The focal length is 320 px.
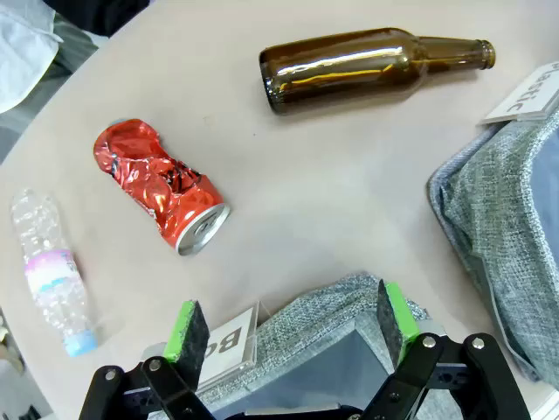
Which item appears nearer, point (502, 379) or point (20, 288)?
point (502, 379)

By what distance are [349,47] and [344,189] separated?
107 millimetres

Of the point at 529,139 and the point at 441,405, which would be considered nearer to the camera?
the point at 529,139

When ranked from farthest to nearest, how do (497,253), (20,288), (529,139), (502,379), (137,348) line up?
(20,288), (137,348), (497,253), (529,139), (502,379)

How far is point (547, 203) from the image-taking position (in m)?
0.117

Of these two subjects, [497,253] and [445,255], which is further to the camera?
[445,255]

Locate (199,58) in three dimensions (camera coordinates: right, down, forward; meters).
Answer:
(-0.077, -0.150, 0.273)

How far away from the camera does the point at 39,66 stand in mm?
392

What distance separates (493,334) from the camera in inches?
8.34

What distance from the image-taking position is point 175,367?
95 mm

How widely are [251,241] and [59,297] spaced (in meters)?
0.185

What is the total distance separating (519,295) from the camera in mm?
147

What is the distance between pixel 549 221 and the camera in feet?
0.382

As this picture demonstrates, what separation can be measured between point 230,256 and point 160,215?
6.5cm

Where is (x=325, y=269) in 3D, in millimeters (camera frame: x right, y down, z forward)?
(35, 42, 239)

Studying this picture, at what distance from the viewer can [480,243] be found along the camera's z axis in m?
0.172

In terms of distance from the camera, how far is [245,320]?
0.222 m

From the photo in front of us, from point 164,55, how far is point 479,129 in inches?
12.03

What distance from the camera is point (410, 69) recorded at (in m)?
0.201

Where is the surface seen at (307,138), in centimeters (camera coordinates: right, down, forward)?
(2.2, -6.1, 25.0)

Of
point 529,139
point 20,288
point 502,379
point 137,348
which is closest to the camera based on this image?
point 502,379

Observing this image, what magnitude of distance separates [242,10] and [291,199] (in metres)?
0.200

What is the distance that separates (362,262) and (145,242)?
18.5cm
